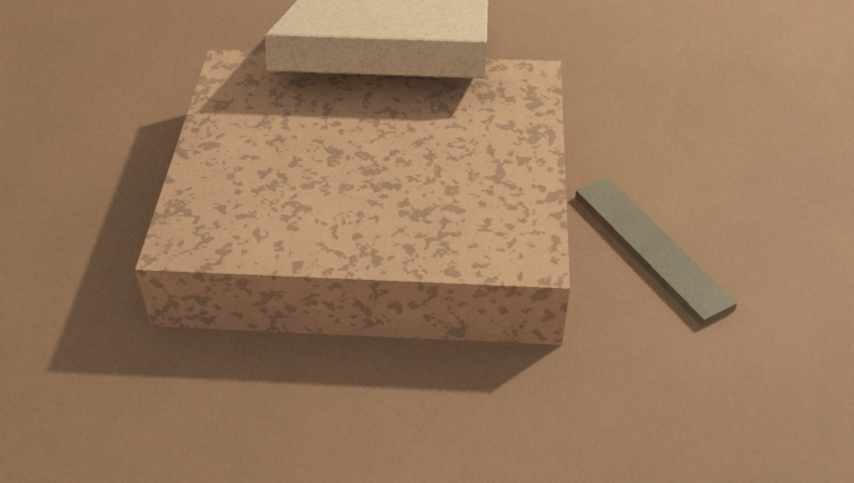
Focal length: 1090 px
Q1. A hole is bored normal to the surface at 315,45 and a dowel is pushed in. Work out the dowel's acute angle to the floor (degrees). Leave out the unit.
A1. 23

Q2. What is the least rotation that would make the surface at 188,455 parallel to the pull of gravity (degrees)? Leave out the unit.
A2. 90

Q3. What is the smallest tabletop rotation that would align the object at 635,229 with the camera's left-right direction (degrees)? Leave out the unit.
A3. 60

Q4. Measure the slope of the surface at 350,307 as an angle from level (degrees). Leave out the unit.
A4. 90

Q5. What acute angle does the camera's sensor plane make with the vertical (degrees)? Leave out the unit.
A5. 46

